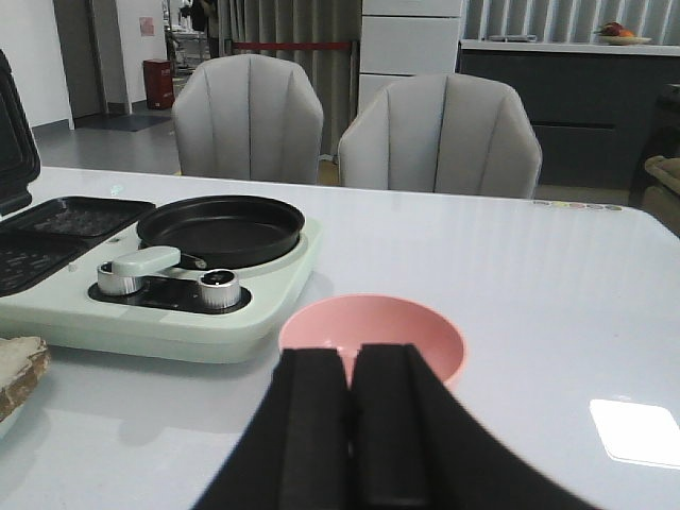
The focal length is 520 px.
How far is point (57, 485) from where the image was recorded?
1.045 ft

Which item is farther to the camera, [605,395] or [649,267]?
[649,267]

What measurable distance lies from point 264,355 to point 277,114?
4.676ft

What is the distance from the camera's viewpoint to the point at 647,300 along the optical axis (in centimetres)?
56.3

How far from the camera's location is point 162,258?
1.326 ft

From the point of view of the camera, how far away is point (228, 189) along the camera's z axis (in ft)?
2.940

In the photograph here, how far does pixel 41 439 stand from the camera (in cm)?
35.3

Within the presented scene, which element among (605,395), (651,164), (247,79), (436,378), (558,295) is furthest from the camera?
(247,79)

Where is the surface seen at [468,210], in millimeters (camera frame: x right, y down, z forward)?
(205, -50, 822)

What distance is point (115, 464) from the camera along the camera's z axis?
336mm

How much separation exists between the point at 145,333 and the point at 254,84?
4.983 ft

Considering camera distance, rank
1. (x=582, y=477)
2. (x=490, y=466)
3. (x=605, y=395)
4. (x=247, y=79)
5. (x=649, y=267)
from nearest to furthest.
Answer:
1. (x=490, y=466)
2. (x=582, y=477)
3. (x=605, y=395)
4. (x=649, y=267)
5. (x=247, y=79)

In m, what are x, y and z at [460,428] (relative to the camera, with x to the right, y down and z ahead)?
(0.019, 0.029, 0.082)

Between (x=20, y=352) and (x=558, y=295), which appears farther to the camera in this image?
(x=558, y=295)

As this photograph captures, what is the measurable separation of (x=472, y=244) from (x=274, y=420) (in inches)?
25.11

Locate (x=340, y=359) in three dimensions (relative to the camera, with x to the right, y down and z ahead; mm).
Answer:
(1, 24, 107)

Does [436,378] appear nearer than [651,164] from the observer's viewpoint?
Yes

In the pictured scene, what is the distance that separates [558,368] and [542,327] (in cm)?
6.6

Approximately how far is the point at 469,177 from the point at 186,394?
1.031m

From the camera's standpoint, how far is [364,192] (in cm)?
90.1

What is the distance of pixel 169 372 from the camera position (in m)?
0.425

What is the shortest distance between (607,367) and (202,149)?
151.5cm

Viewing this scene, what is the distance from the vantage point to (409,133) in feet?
4.341
